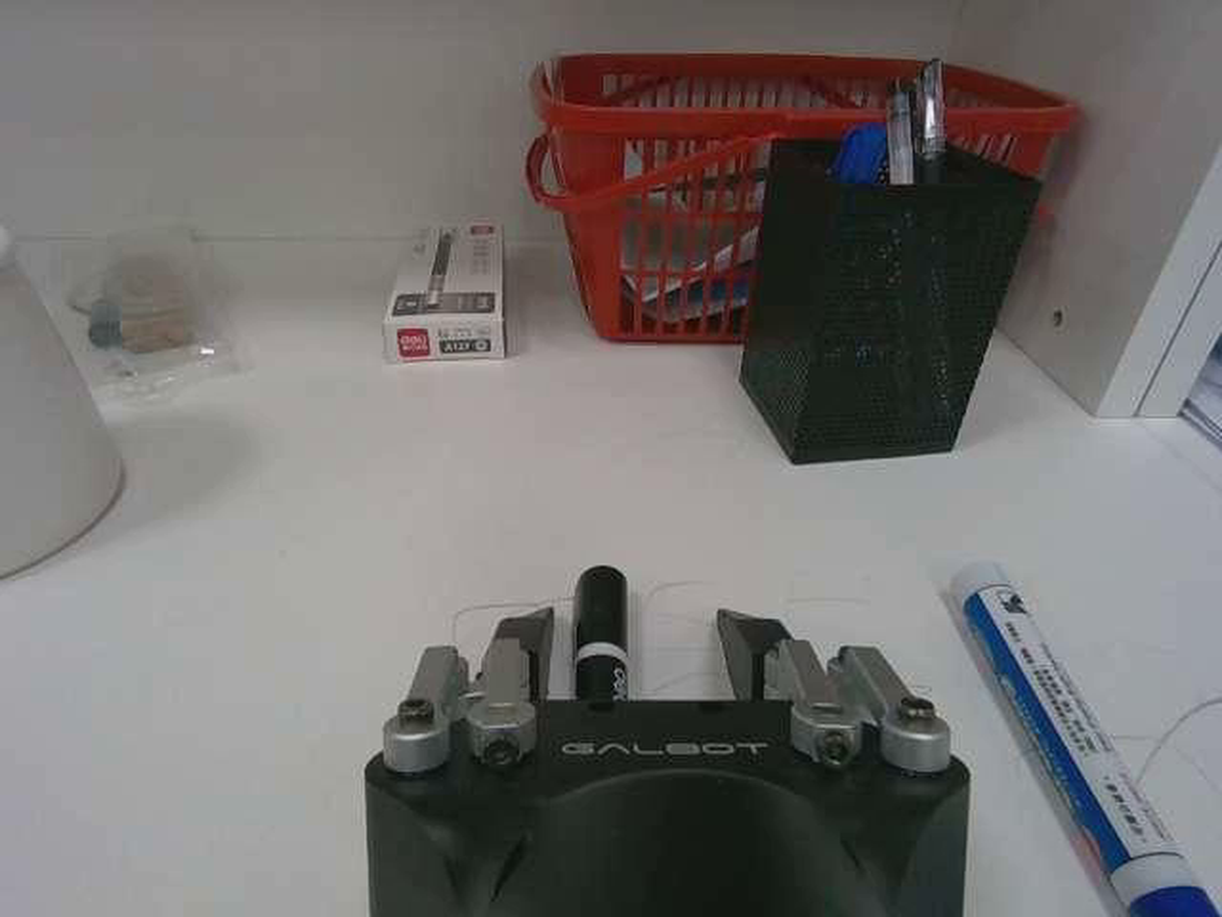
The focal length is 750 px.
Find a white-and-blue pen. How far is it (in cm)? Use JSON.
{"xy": [1068, 744], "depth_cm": 18.2}
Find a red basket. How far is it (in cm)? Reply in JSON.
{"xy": [766, 172], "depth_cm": 29.3}
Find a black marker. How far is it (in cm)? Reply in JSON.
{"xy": [598, 631], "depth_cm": 20.9}
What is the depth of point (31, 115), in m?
0.47
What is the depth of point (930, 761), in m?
0.12
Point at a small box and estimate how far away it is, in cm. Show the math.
Position in the image: (447, 297)
Edges: (391, 293), (503, 290)
Size in pixels = √((503 − 391)² + (293 − 290)²) = 112 px
Physical size ≈ 5.7 cm
Distance = focal length × physical size / size in pixels = 750 × 5.7 / 112 = 38.2 cm
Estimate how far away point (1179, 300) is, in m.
0.30
